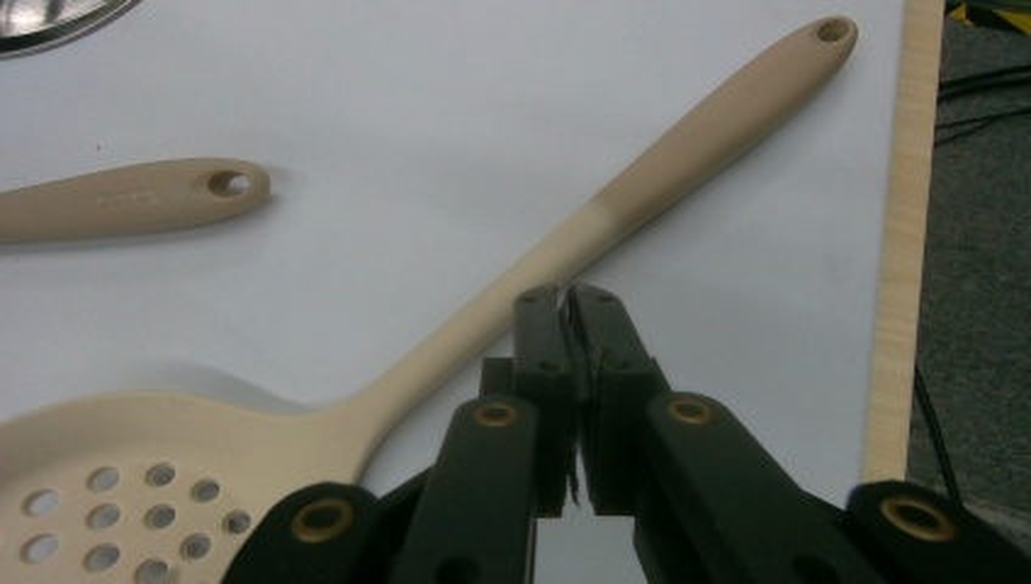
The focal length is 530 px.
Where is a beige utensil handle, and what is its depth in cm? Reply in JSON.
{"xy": [151, 198], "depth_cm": 18.4}
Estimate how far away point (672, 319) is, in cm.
16.8
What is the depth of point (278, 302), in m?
0.184
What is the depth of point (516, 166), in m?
0.194
